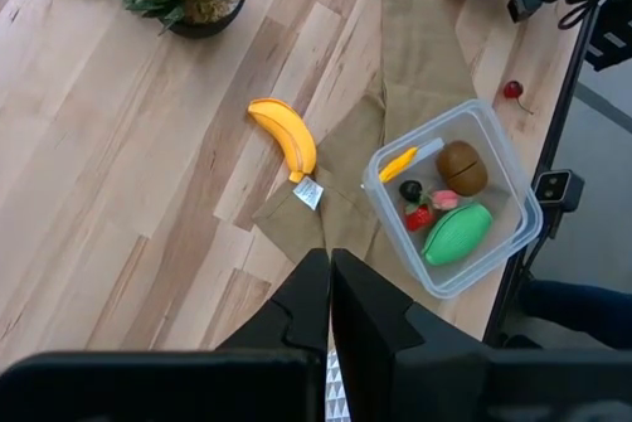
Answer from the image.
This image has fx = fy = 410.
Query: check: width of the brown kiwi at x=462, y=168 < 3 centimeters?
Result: Nope.
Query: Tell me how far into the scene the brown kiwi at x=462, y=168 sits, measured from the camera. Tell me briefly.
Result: The brown kiwi at x=462, y=168 appears at a camera distance of 0.46 meters.
